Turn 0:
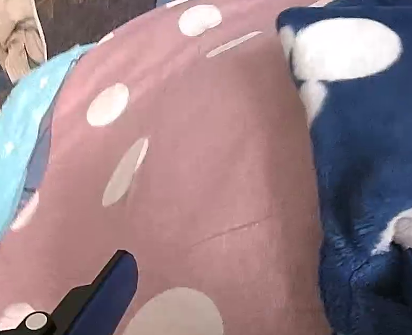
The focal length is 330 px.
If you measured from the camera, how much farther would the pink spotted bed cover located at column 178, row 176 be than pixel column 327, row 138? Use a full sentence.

Along the optical axis, the pink spotted bed cover located at column 178, row 176 is offset behind pixel column 327, row 138 by 9.2 cm.

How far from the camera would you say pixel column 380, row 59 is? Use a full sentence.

As far as I can tell, pixel column 380, row 59 is 13.1 cm from the camera.

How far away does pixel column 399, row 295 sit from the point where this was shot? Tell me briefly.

The scene depth at pixel column 399, row 295 is 8.1 cm.

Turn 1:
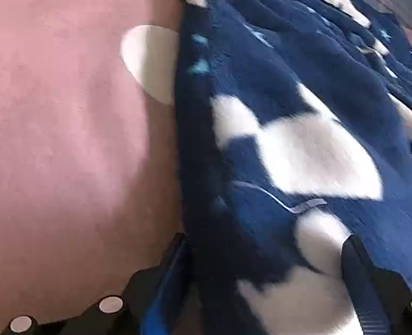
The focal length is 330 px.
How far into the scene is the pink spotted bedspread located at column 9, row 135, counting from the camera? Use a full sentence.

The depth of the pink spotted bedspread located at column 9, row 135 is 11.8 cm.

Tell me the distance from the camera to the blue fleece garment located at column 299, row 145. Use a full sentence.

As far as I can tell, the blue fleece garment located at column 299, row 145 is 13.3 cm from the camera.

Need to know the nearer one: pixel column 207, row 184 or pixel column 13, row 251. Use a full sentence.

Looking at pixel column 207, row 184 and pixel column 13, row 251, the camera sits closer to pixel column 13, row 251.

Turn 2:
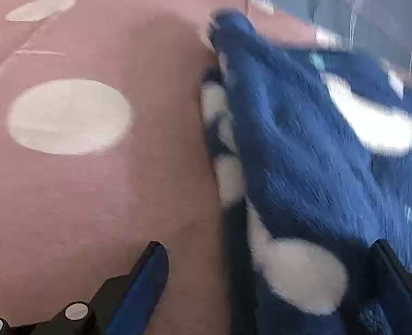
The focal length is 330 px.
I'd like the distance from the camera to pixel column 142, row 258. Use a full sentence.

The estimated depth of pixel column 142, row 258 from the camera is 10.7 cm.

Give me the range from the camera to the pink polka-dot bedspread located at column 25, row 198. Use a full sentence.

The pink polka-dot bedspread located at column 25, row 198 has a depth from the camera of 12.0 cm.

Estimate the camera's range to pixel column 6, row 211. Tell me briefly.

Pixel column 6, row 211 is at a depth of 11.3 cm.

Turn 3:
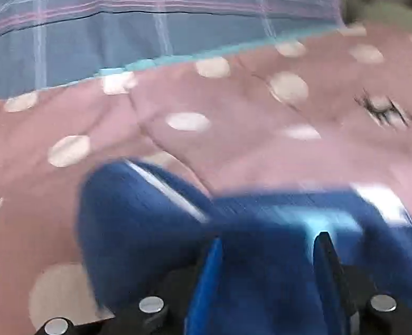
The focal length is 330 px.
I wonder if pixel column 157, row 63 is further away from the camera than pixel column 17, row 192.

yes

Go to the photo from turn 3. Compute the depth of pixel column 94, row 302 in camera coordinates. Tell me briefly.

Pixel column 94, row 302 is at a depth of 20.2 cm.

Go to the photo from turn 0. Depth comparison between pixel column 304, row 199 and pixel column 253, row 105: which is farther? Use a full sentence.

Ranking pixel column 304, row 199 and pixel column 253, row 105 by depth, the farther comes out as pixel column 253, row 105.

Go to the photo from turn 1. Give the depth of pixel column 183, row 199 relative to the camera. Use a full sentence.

Pixel column 183, row 199 lies at roughly 12.7 cm from the camera.

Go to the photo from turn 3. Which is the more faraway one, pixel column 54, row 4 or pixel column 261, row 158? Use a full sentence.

Between pixel column 54, row 4 and pixel column 261, row 158, the more distant from the lens is pixel column 54, row 4.

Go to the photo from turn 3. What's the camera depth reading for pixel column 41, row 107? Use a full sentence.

The distance from the camera to pixel column 41, row 107 is 52.1 cm.

